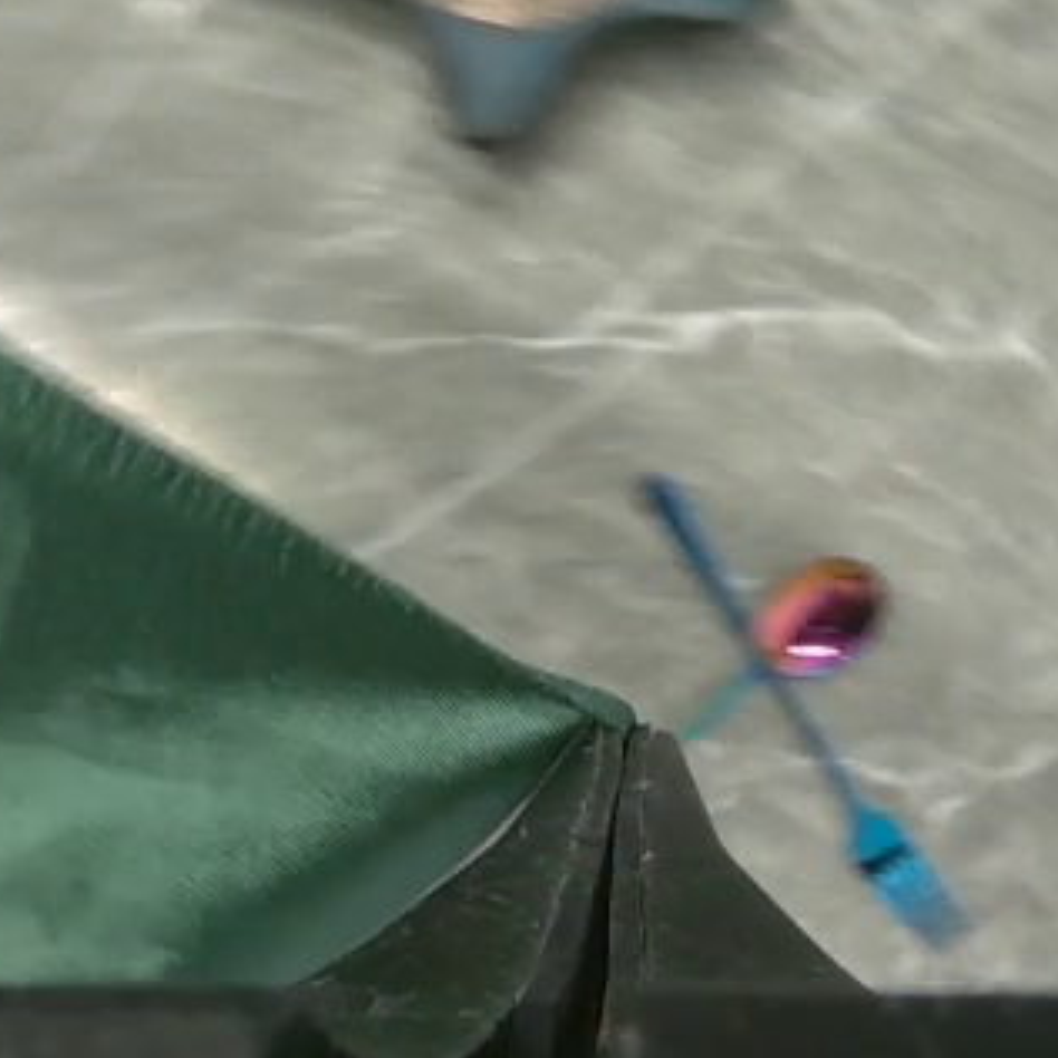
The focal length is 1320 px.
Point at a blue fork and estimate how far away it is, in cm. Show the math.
Pixel: (888, 858)
Endpoints: (640, 485), (945, 945)
Apparent size = √((945 - 640)² + (945 - 485)²) = 552 px
Physical size ≈ 21.9 cm
Depth = focal length × physical size / apparent size = 1320 × 21.9 / 552 = 52.4 cm
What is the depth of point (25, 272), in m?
0.471
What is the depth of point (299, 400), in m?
0.488
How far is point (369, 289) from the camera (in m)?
0.498
